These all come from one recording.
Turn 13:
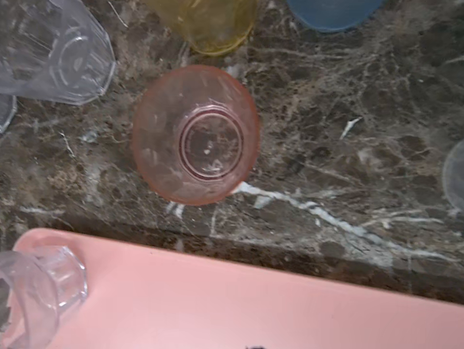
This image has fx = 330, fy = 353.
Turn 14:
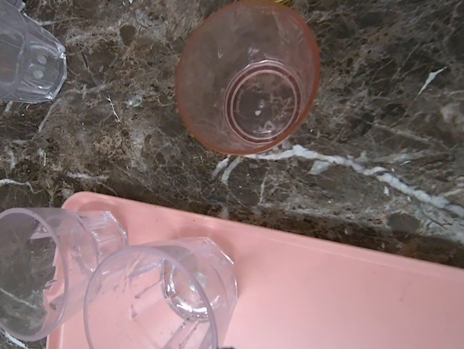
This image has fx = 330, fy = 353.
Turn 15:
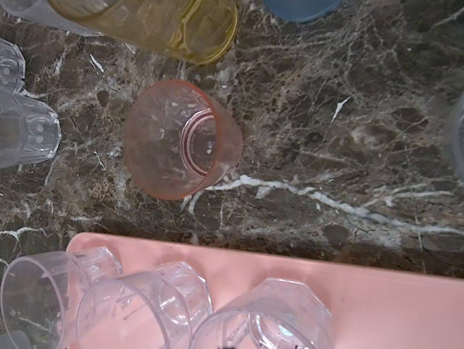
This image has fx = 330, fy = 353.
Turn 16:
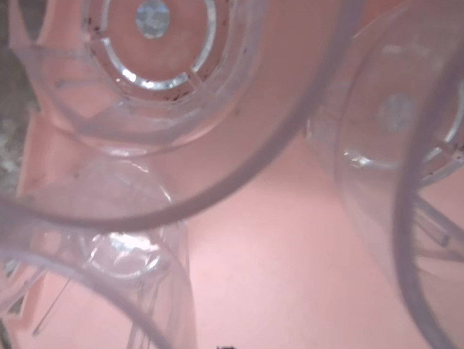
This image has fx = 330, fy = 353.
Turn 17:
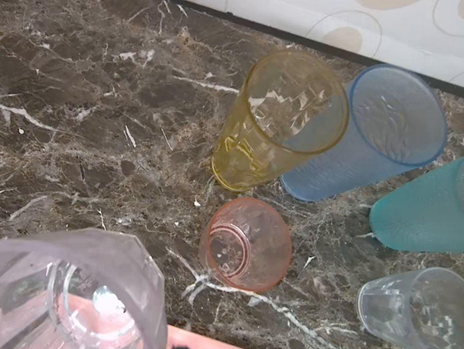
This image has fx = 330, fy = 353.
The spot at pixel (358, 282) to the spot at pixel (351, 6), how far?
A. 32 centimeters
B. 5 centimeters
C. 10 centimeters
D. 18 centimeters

A. 32 centimeters

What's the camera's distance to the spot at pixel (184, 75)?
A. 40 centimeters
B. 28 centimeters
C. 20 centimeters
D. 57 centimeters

A. 40 centimeters

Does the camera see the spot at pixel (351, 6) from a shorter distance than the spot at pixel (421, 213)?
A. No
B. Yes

A. No

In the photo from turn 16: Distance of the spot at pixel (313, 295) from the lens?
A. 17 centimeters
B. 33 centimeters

A. 17 centimeters

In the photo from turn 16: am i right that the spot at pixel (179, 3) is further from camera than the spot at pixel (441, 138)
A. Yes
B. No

B. No

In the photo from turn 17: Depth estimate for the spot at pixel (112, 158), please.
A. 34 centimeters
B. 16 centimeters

A. 34 centimeters

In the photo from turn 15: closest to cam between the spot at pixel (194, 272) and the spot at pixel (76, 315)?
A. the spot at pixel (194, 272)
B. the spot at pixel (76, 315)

B. the spot at pixel (76, 315)

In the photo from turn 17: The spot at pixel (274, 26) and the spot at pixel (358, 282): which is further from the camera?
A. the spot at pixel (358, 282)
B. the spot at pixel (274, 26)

B. the spot at pixel (274, 26)

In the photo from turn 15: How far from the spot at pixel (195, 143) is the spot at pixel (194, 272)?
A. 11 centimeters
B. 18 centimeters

A. 11 centimeters

